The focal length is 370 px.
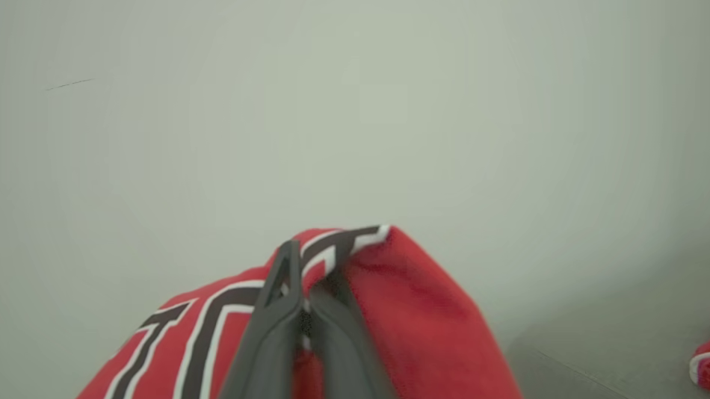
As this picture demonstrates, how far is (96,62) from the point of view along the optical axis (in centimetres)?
55.7

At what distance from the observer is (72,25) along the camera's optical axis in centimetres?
54.2

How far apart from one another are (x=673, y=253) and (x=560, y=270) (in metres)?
0.37

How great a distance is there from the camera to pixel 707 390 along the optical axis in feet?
1.39

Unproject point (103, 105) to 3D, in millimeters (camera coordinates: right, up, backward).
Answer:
(-414, 157, -564)

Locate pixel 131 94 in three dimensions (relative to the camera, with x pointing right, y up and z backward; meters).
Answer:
(-0.372, 0.177, -0.579)

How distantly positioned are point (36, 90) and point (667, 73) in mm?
1339

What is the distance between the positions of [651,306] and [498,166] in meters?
0.37

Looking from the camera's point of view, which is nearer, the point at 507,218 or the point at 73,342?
the point at 73,342

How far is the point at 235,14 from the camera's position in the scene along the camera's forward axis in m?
0.63

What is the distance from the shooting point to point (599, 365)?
0.52 m

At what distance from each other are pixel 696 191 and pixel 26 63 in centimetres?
152.3

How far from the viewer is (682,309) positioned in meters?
0.58

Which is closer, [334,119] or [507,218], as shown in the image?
[334,119]

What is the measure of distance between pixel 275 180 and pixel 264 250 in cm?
13.5

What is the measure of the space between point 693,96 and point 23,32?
1.45m

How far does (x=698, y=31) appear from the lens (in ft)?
3.20

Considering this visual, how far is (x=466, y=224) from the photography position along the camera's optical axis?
823 mm

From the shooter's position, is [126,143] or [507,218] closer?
[126,143]

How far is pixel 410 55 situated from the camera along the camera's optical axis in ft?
2.43

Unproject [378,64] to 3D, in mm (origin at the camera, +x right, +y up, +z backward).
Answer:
(43, 256, -722)
